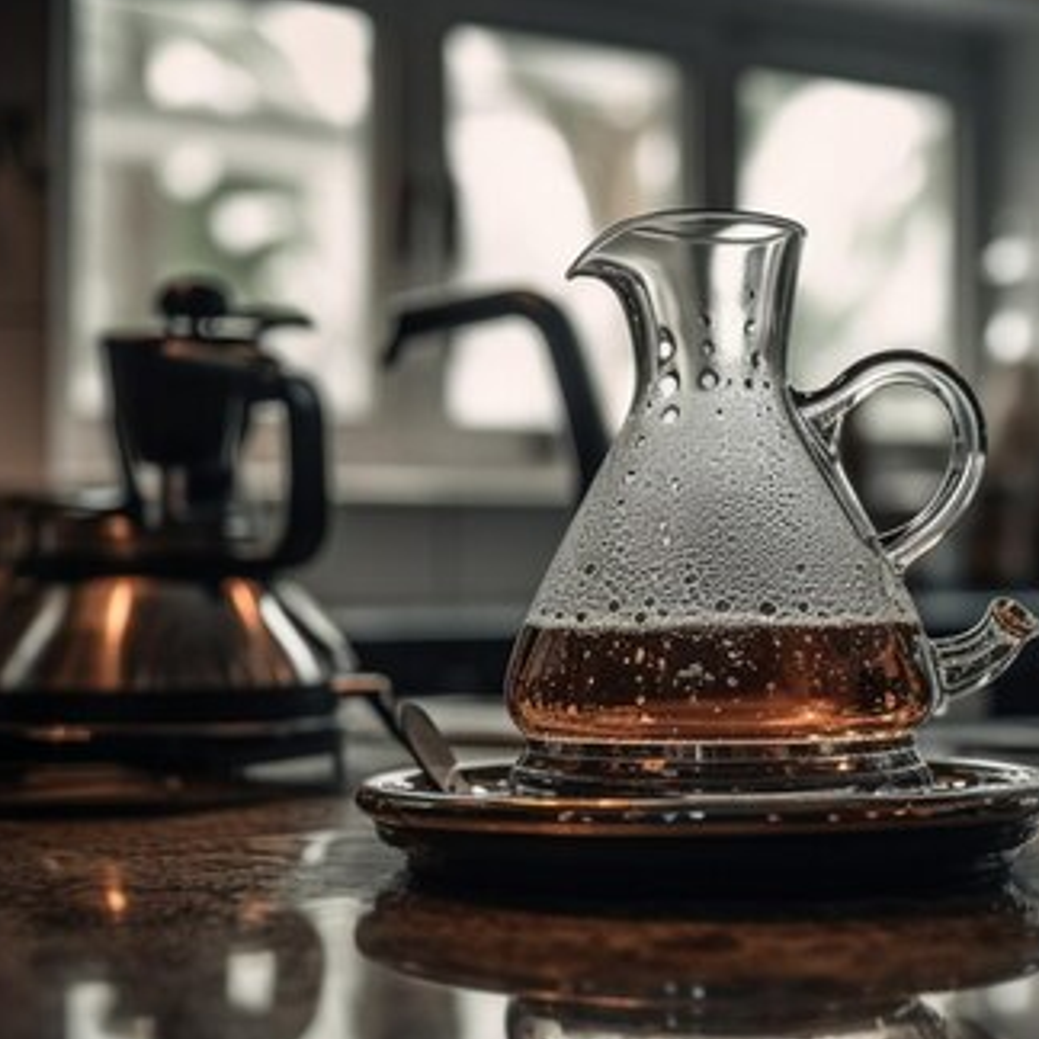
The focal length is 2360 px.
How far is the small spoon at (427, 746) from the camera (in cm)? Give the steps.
Edge pixels: (400, 700), (458, 794)
Real size across the view ~ 4.3 cm
Size in the image = sqrt((458 - 400)**2 + (794 - 700)**2) = 110 px
Depth = focal length * real size / size in the image = 2360 * 4.3 / 110 = 92.3 cm
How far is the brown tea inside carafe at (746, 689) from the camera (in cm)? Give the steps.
Edge pixels: (506, 681), (935, 681)
Real size across the view ~ 14.6 cm
Size in the image = 935 - 506 = 429 px
Depth = focal length * real size / size in the image = 2360 * 14.6 / 429 = 80.3 cm
